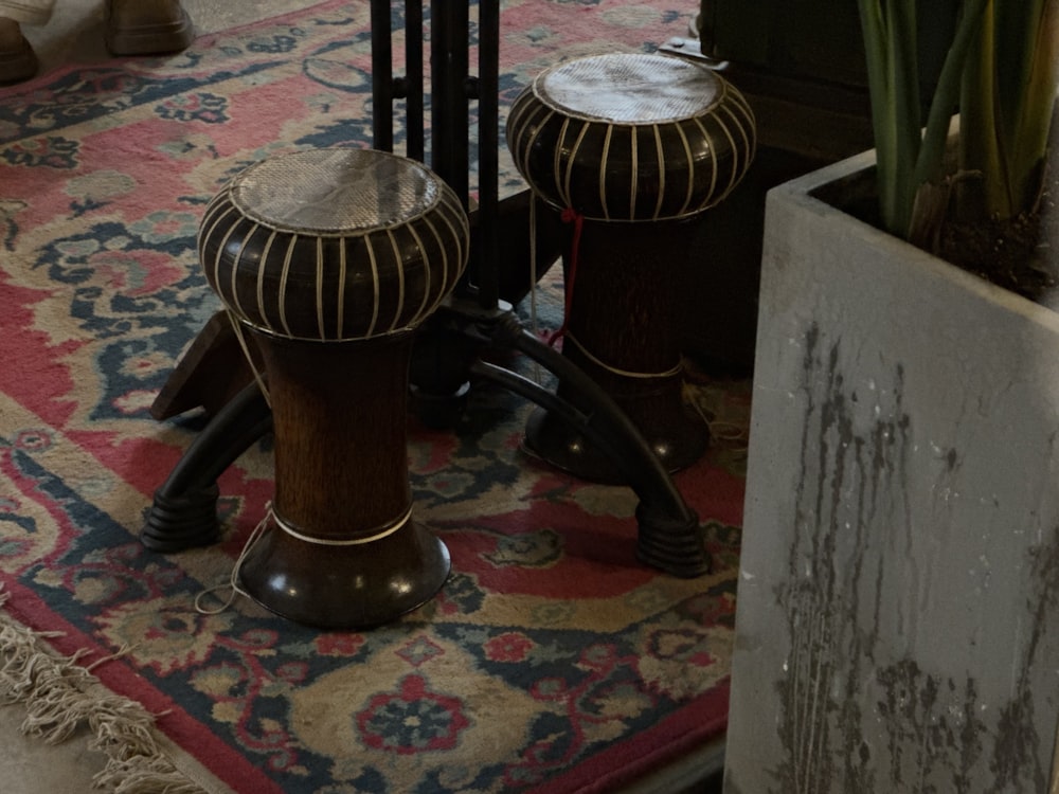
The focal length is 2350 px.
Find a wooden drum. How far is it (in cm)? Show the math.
Position in the image: (339, 368)
Edge pixels: (330, 152), (347, 627)
Apparent span = √((347 - 330)² + (627 - 152)²) = 475 px
True span ≈ 45.5 cm
Depth = focal length × true span / apparent span = 2350 × 45.5 / 475 = 225.1 cm
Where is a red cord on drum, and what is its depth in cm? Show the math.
Position in the image: (570, 270)
Edge pixels: (554, 345), (576, 211)
Apparent span = √((576 - 554)² + (345 - 211)²) = 136 px
True span ≈ 14.3 cm
Depth = focal length × true span / apparent span = 2350 × 14.3 / 136 = 247.1 cm
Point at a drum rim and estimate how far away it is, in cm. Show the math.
Position in the image: (337, 233)
Edge pixels: (216, 197), (455, 195)
Apparent span = √((455 - 216)² + (197 - 195)²) = 239 px
True span ≈ 22.8 cm
Depth = focal length × true span / apparent span = 2350 × 22.8 / 239 = 224.2 cm
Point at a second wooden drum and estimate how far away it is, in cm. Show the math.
Position in the image: (628, 228)
Edge pixels: (618, 479), (634, 53)
Apparent span = √((634 - 618)² + (479 - 53)²) = 426 px
True span ≈ 45.0 cm
Depth = focal length × true span / apparent span = 2350 × 45.0 / 426 = 248.2 cm
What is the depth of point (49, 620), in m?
2.341
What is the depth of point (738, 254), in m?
2.777
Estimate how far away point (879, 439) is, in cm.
175.1
